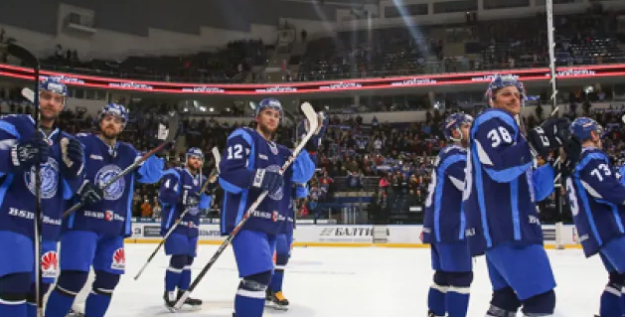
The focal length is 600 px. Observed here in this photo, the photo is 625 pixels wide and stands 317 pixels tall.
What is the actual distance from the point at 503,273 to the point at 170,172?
5.20 metres

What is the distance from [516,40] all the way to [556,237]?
68.4 feet

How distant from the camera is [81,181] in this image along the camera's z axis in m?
4.60

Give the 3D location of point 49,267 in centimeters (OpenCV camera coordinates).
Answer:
(-229, 95, 531)

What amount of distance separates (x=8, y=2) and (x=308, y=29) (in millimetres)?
16984

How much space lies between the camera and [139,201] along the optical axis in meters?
21.4

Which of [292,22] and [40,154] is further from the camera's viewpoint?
[292,22]

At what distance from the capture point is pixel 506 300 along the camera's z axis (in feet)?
11.5

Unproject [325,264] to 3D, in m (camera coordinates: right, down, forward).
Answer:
(0.28, 2.22, 12.69)

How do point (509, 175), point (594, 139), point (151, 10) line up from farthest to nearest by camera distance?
point (151, 10) > point (594, 139) > point (509, 175)

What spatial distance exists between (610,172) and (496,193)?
1.84 metres

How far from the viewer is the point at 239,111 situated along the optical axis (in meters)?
33.5

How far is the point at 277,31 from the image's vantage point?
37750 millimetres

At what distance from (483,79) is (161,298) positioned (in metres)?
24.6

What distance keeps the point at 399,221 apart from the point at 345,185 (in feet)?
10.9

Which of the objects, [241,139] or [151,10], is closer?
[241,139]

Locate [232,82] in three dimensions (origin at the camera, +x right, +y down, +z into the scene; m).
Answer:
(-4.33, -4.10, 32.58)

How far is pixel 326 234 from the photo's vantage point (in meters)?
18.6

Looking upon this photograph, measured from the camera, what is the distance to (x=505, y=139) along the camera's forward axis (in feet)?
10.7

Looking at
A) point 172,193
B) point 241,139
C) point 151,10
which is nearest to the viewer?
point 241,139

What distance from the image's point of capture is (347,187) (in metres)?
20.9

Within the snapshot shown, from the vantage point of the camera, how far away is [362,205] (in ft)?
61.3

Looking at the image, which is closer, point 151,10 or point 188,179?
point 188,179
